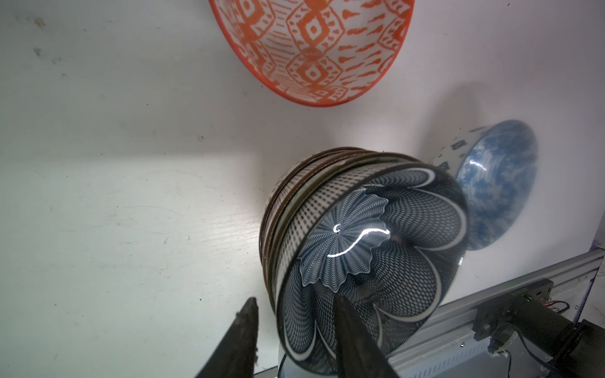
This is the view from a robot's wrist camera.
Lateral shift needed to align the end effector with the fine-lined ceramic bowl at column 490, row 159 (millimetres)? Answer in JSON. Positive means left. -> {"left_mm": -209}
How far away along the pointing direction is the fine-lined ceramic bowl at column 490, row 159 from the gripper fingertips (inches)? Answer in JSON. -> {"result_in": 6.1}
